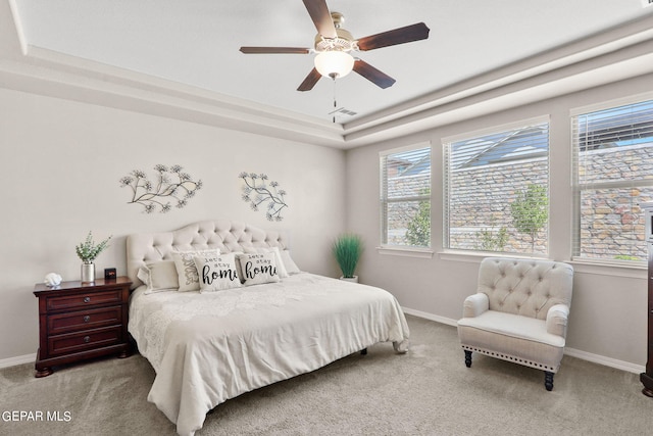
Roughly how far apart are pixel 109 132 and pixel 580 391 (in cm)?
483

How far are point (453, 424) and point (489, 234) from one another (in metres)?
2.34

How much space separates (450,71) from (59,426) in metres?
4.05

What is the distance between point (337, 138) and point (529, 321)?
335 cm

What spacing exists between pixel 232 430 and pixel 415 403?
1.27 meters

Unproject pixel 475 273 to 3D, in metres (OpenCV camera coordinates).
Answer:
(1.75, 0.65, 3.95)

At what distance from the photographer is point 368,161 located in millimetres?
5320

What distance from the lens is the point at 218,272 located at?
332cm

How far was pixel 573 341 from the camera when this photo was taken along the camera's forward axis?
3207 mm

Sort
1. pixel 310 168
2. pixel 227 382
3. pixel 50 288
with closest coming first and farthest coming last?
pixel 227 382, pixel 50 288, pixel 310 168

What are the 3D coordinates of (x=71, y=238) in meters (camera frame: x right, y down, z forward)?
(-2.51, 0.20, 3.32)

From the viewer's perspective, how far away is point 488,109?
368cm

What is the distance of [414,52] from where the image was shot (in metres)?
2.78

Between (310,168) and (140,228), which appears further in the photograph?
(310,168)

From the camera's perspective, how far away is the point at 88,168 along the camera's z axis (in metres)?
3.40

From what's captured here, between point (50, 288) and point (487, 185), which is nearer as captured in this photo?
point (50, 288)

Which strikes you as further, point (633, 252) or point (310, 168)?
point (310, 168)

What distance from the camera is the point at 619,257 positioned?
299 centimetres

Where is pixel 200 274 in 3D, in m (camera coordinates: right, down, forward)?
(-1.22, 0.54, 3.27)

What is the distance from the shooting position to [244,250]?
4.11m

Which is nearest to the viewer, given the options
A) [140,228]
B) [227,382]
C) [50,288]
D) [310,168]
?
[227,382]

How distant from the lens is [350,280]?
5.06 m

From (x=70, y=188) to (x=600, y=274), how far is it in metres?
5.07
